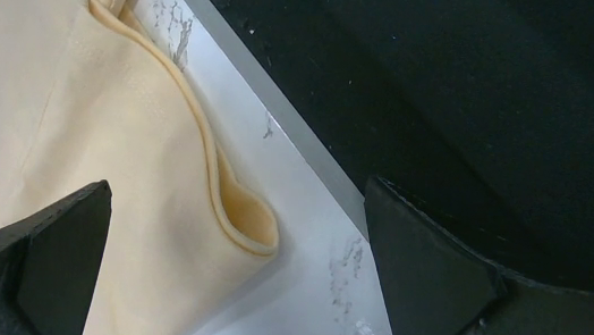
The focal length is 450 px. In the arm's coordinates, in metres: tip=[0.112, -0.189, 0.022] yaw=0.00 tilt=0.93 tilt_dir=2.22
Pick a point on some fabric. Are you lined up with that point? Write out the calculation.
Fabric: at (54, 99)
Where the gripper would land if it went straight down: (265, 179)
Error right in the picture ≈ -0.102 m
Error up in the picture ≈ 0.025 m
Picture right, in the arm's axes = (cos(yaw), sin(yaw)) = (cos(0.00), sin(0.00)) = (1.000, 0.000)
Picture up, in the arm's axes = (-sin(yaw), cos(yaw)) = (0.000, 1.000)
Move = error right · picture right + error up · picture up = -0.102 · (1.000, 0.000) + 0.025 · (0.000, 1.000) = (-0.102, 0.025) m
Target = tip + move = (0.112, -0.189) + (-0.102, 0.025) = (0.010, -0.164) m
Length of the move = √((-0.102)² + 0.025²) = 0.105 m
Lined up (within 0.02 m)? 0.105 ≥ 0.02, so no
